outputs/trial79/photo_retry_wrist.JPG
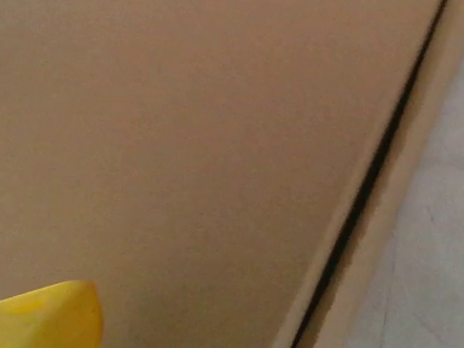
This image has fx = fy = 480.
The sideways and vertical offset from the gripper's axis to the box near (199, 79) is 0.02 m to the left and 0.03 m up.
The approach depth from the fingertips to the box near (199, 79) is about 0.05 m.
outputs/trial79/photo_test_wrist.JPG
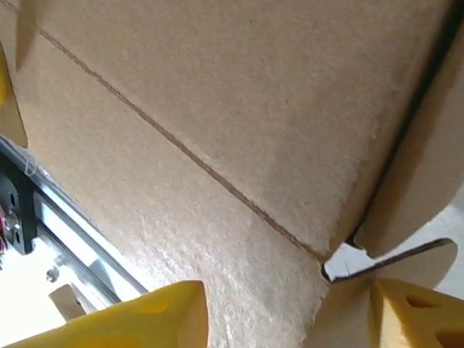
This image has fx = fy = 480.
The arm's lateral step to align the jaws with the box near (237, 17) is 0.01 m to the left.
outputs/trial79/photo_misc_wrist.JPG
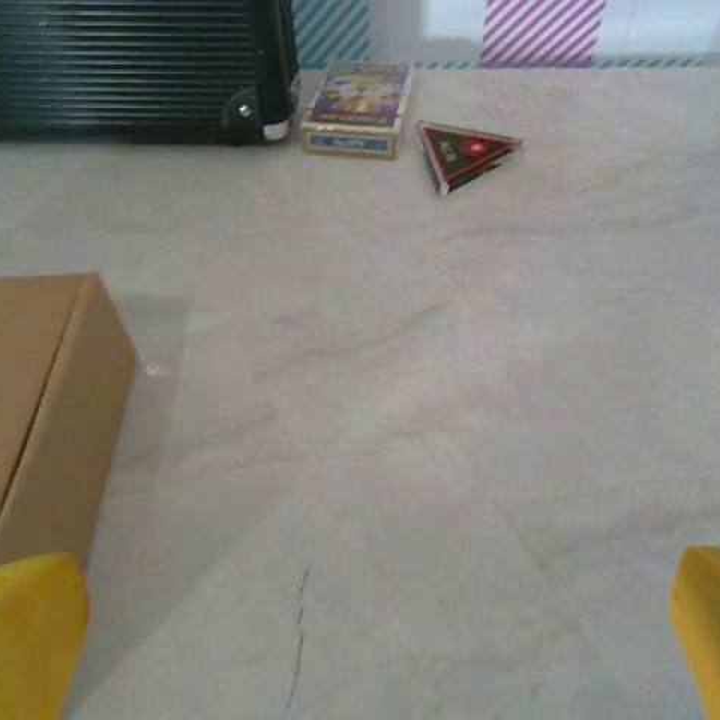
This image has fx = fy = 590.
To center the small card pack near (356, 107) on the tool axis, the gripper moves 0.01 m to the left and 0.05 m up.
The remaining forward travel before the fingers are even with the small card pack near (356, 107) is 0.33 m.
